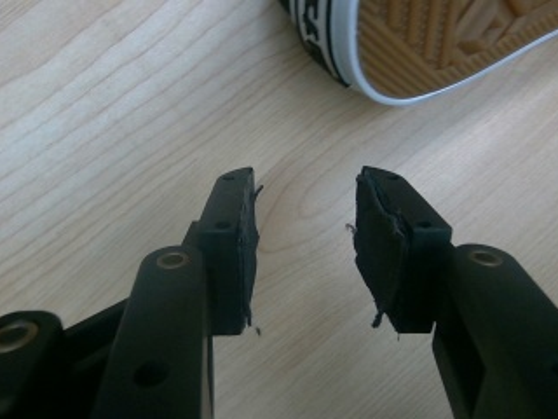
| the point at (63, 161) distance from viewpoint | 14.8cm |
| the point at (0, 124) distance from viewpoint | 14.7cm |
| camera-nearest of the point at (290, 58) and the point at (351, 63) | the point at (351, 63) |
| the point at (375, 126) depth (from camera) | 15.9cm |
